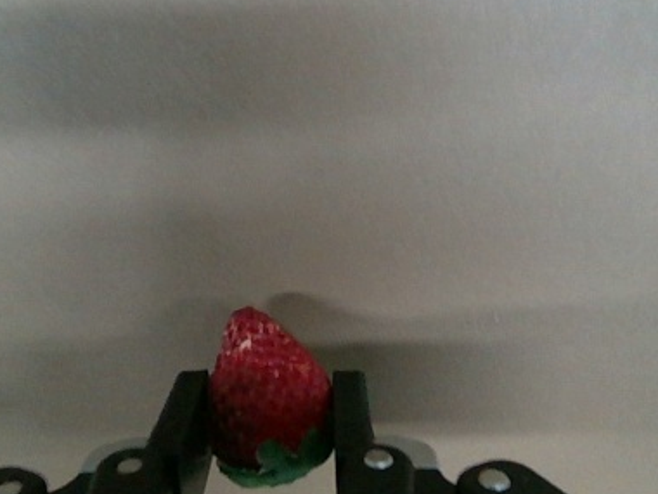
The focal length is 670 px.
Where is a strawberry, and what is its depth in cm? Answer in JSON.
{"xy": [267, 383], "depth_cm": 14.1}
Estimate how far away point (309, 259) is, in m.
0.151
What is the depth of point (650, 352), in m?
0.155
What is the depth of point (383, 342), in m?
0.157
